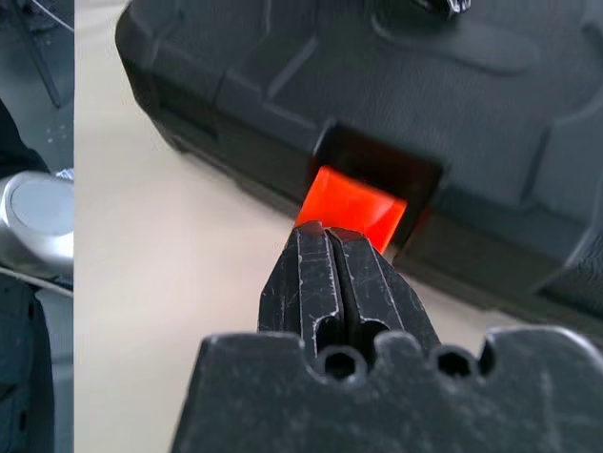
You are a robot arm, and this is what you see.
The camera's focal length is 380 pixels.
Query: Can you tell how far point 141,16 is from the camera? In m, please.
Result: 0.136
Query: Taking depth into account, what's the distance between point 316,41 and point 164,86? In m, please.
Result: 0.057
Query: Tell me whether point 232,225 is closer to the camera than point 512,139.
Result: no
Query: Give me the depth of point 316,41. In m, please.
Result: 0.131
